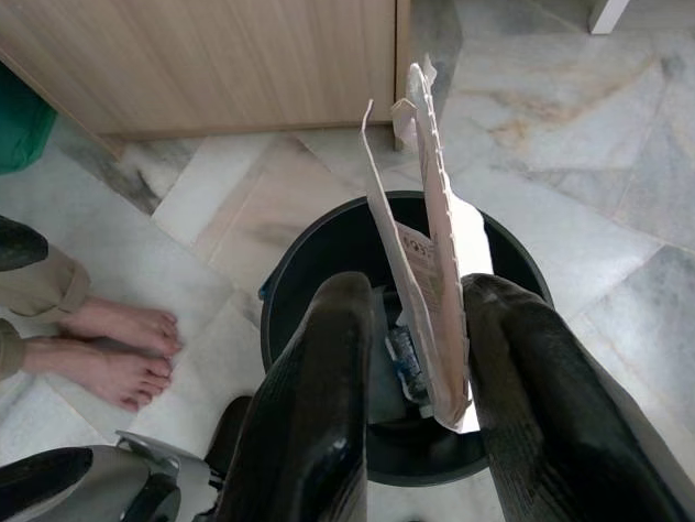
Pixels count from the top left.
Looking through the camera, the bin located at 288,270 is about 19 in away.
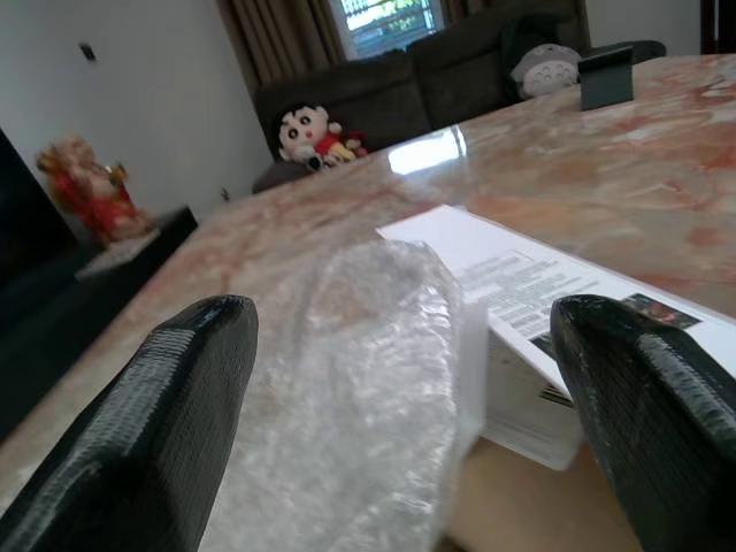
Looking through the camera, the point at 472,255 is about 10 in away.
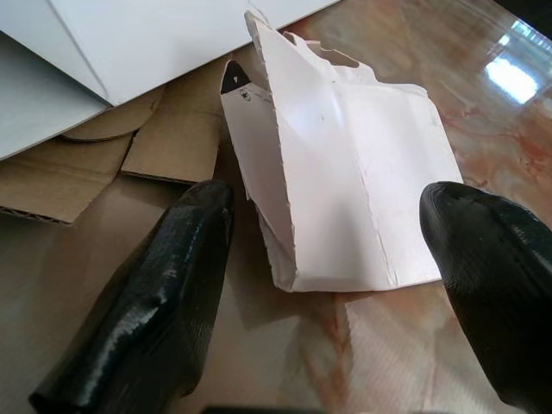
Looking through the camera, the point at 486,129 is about 9 in away.
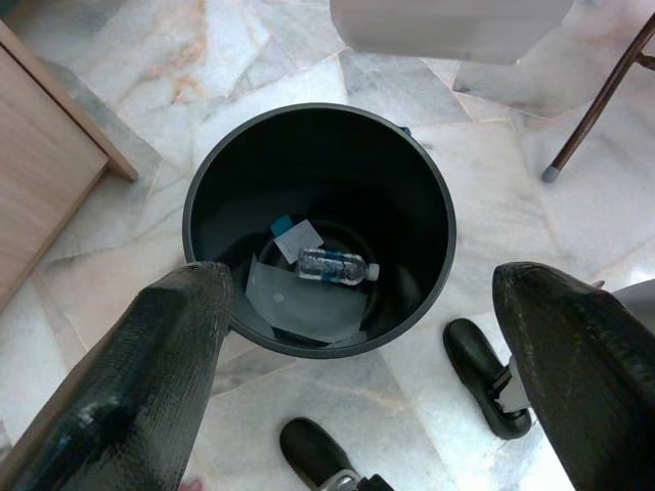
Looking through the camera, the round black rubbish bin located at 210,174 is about 18 in away.
